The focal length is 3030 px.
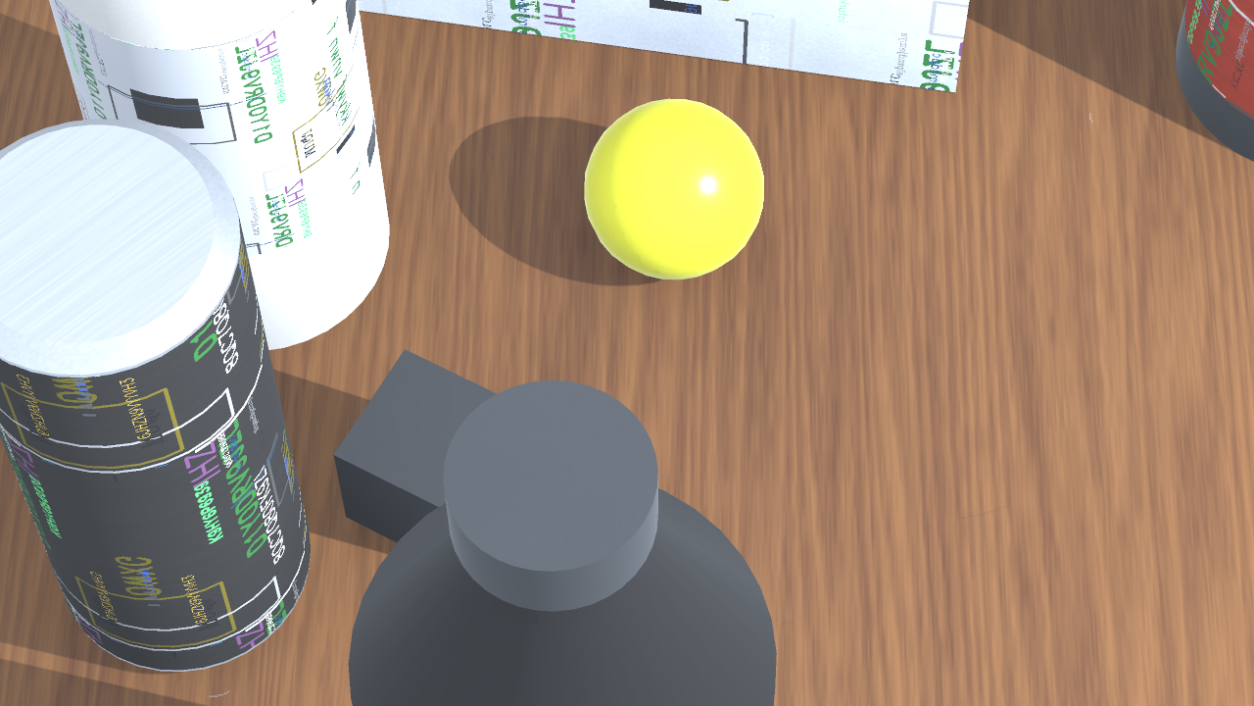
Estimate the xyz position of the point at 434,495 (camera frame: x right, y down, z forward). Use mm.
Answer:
(-40, 29, 621)

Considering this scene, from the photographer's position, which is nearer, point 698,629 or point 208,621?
point 698,629

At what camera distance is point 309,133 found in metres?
0.61

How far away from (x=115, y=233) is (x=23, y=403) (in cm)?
3.5

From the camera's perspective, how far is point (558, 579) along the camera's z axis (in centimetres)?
41.7

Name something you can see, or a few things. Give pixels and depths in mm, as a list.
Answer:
- ball (674, 189): 648 mm

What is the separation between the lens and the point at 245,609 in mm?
615

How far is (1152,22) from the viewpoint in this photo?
71.4 centimetres

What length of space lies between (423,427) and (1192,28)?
0.20 m

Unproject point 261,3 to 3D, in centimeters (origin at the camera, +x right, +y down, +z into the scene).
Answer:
(-6.9, -6.5, 56.7)

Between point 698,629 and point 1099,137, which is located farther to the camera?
point 1099,137

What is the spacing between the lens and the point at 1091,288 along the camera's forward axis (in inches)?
26.68

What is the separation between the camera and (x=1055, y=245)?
683mm

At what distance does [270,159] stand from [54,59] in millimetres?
124

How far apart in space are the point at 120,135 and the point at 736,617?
0.15 metres

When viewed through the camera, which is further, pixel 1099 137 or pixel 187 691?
pixel 1099 137

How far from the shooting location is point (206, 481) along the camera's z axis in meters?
0.56

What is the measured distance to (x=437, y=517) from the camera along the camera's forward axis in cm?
47.1
